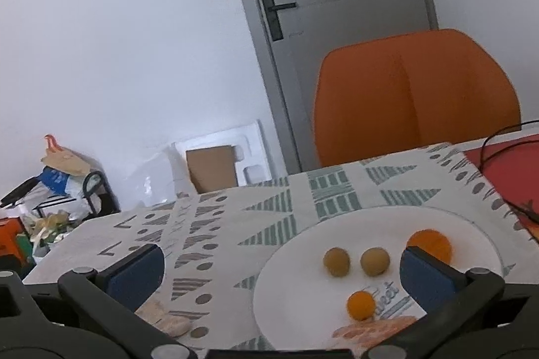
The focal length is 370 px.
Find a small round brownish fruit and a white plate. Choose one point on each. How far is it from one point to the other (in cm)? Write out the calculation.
Small round brownish fruit: pixel (374, 260), depth ≈ 31.6 cm
White plate: pixel (298, 300), depth ≈ 30.6 cm
Offset in the image plane ≈ 7.6 cm
Depth offset = 31.6 - 30.6 = 1.0 cm
Straight-line distance = sqrt(offset in the image plane^2 + depth offset^2) = sqrt(7.6^2 + 1.0^2) = 7.7 cm
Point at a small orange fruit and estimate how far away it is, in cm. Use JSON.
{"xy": [432, 238], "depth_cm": 29.2}
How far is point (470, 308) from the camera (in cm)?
6.8
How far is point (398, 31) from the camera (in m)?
1.612
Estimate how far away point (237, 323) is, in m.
0.310
